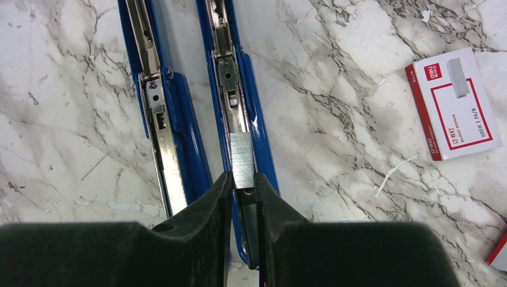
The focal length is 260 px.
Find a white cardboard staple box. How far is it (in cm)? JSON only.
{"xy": [444, 77], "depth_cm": 17.0}
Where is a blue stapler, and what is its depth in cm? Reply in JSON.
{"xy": [171, 128], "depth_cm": 16.3}
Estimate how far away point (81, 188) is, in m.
0.197
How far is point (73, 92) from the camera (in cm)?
20.2
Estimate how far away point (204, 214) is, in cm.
8.5
